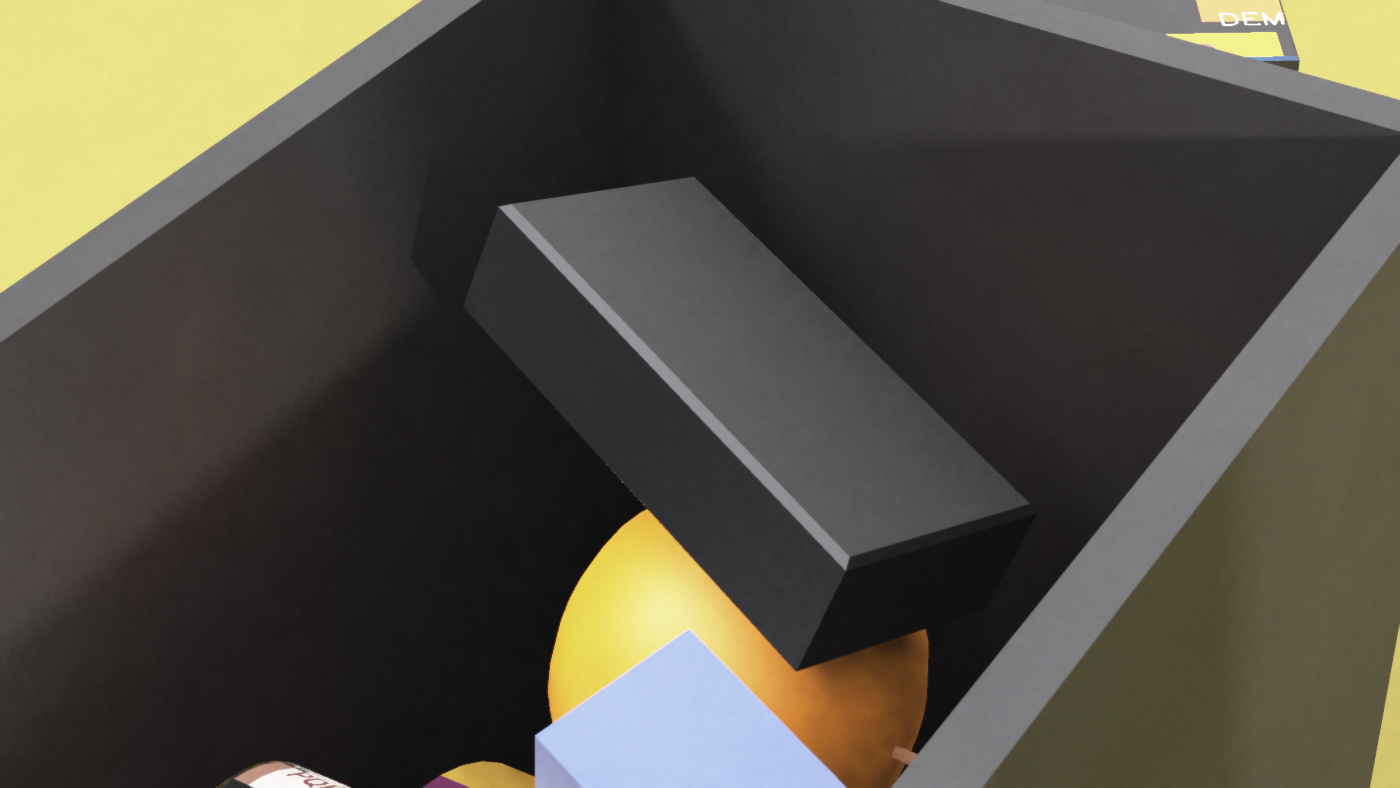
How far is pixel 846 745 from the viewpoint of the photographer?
0.486 m

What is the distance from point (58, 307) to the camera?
17.89 inches

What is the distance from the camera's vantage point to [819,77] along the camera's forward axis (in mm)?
556

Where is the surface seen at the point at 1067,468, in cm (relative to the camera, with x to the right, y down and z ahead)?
(8.0, 1.6, 57.7)

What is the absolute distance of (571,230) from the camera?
19.64 inches

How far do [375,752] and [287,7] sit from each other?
45.5 cm

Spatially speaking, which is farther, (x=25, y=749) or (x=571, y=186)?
(x=571, y=186)

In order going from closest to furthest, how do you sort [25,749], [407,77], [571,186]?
[25,749], [407,77], [571,186]

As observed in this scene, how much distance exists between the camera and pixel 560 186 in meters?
0.582

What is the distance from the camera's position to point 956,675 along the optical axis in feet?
2.079

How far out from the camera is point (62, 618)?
0.483 m

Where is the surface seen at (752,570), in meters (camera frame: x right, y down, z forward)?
(0.009, 0.031, 0.464)

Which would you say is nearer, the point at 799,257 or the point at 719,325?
the point at 719,325

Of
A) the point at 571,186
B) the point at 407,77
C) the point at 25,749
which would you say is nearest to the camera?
the point at 25,749

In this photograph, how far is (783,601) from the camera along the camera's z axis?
459mm

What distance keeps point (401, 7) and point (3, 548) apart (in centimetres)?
54.3

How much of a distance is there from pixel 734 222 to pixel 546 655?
165 mm

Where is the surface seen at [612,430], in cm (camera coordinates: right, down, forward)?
(-1.6, 0.7, 48.6)

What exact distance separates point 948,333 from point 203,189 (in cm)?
17.4

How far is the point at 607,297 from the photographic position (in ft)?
1.591

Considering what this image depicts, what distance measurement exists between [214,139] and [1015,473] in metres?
0.414

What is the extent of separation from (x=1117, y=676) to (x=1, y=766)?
0.690 ft
